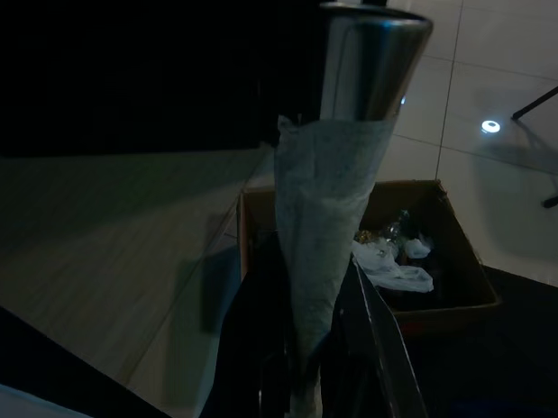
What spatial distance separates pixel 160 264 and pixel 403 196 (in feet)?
2.014

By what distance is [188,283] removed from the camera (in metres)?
0.872

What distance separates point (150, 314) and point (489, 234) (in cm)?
88.5

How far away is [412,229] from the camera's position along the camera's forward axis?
86.1cm

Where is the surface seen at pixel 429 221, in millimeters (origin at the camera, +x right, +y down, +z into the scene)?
(355, 29, 853)

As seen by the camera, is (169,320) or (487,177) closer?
(169,320)

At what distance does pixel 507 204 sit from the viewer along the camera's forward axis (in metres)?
1.016

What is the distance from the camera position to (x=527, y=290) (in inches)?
33.75

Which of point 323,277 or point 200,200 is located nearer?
point 323,277

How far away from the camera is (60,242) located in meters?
0.925

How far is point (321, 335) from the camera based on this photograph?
0.229ft

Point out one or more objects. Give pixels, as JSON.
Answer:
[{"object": "pale wrapping", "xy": [318, 226]}]

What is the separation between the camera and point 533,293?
85.4cm

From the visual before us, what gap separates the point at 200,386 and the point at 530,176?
109.2 cm

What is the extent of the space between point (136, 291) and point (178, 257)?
125 millimetres

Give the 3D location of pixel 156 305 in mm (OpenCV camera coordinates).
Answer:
(-287, 227, 840)

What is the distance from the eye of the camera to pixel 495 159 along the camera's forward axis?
112.9 centimetres

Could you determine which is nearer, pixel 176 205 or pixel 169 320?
pixel 169 320
